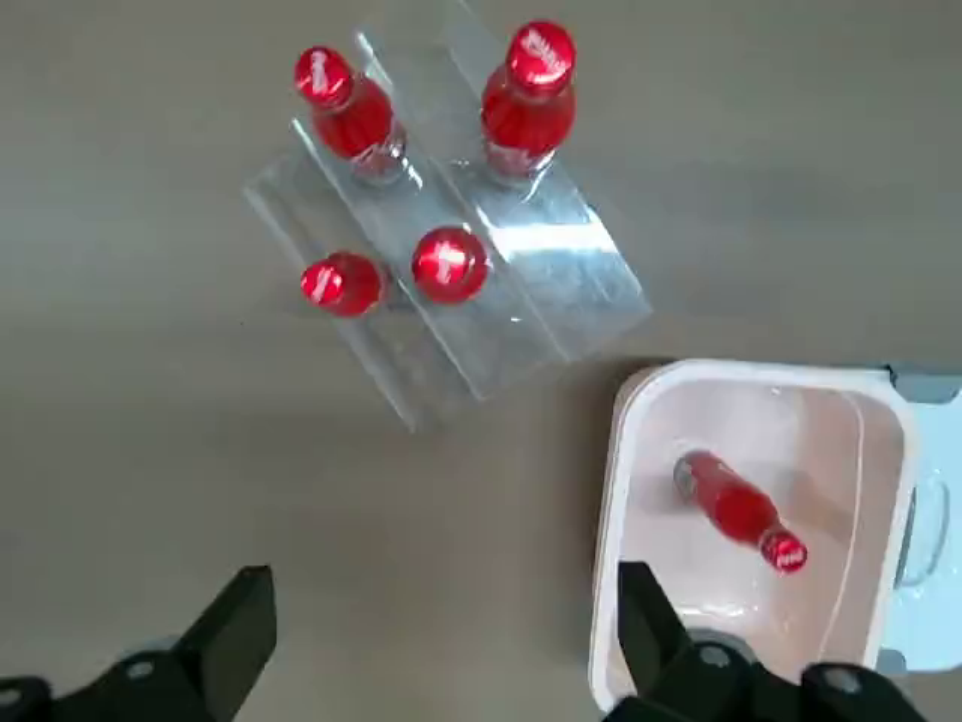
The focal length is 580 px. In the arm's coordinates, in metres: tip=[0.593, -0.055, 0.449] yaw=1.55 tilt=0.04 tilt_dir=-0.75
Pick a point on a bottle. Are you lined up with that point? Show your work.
Bottle: at (735, 509)
Where the gripper would land: (486, 355)
Offset right in the picture ≈ 0.212 m
Offset up in the picture ≈ -0.117 m
Picture right, in the arm's axes = (cos(yaw), sin(yaw)) = (cos(1.55), sin(1.55)) = (0.021, 1.000)
Picture up, in the arm's axes = (-sin(yaw), cos(yaw)) = (-1.000, 0.021)
Move = offset right × picture right + offset up × picture up = 0.212 × (0.021, 1.000) + (-0.117) × (-1.000, 0.021) = (0.121, 0.210) m
Goal = tip + move = (0.593, -0.055) + (0.121, 0.210) = (0.714, 0.155) m
Length of the move = √(0.121² + 0.210²) = 0.242 m
Lined up (within 0.02 m)? 0.242 ≥ 0.02, so no
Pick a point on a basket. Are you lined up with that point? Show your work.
Basket: at (611, 528)
Where the gripper would land: (486, 355)
Offset right in the picture ≈ 0.104 m
Offset up in the picture ≈ -0.124 m
Picture right, in the arm's axes = (cos(yaw), sin(yaw)) = (cos(1.55), sin(1.55)) = (0.021, 1.000)
Picture up, in the arm's axes = (-sin(yaw), cos(yaw)) = (-1.000, 0.021)
Move = offset right × picture right + offset up × picture up = 0.104 × (0.021, 1.000) + (-0.124) × (-1.000, 0.021) = (0.126, 0.101) m
Goal = tip + move = (0.593, -0.055) + (0.126, 0.101) = (0.719, 0.046) m
Length of the move = √(0.126² + 0.101²) = 0.161 m
Lined up (within 0.02 m)? 0.161 ≥ 0.02, so no
